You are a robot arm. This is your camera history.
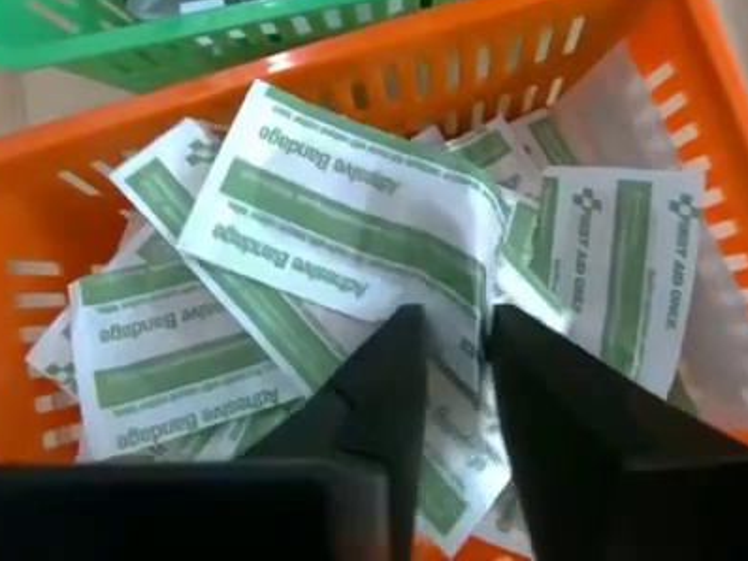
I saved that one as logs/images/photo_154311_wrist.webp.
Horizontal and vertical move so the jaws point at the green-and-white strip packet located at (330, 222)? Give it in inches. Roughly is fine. Needs 1 inch to the left and 1 inch up to point at the green-and-white strip packet located at (330, 222).
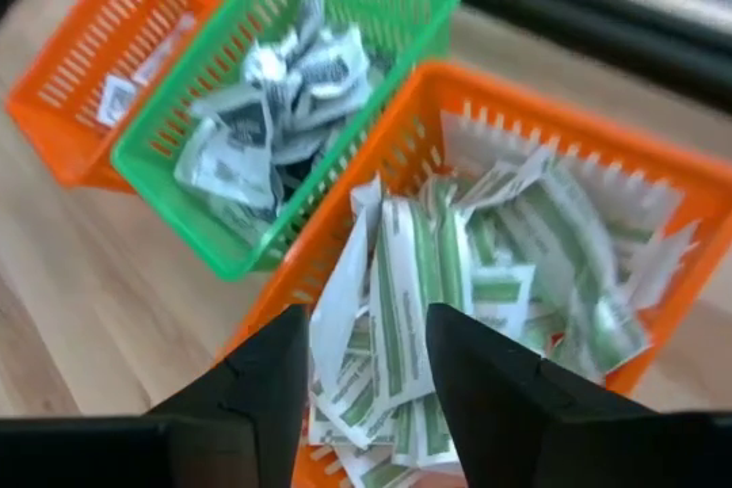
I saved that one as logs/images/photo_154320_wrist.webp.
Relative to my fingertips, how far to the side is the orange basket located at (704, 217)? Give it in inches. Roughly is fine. My estimate is 4 inches to the right.
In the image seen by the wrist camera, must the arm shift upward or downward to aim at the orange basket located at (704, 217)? In the picture, up.
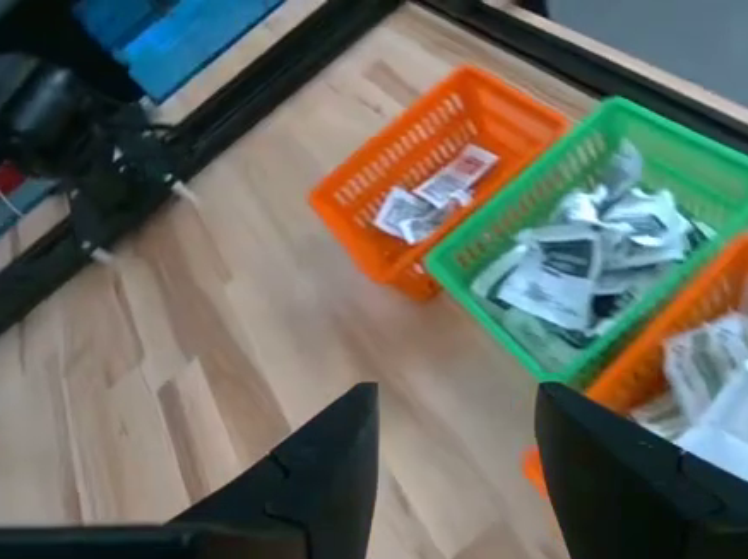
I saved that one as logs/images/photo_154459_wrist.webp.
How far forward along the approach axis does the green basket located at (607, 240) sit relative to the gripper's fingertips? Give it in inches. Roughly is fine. 7 inches in the pointing direction.
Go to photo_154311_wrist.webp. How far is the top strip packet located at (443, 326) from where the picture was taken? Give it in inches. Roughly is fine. Roughly 4 inches from the viewpoint.
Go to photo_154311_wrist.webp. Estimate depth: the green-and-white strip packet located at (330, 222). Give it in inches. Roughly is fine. 5 inches.
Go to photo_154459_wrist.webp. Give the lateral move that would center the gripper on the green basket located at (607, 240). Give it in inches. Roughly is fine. About 3 inches to the right, I think.
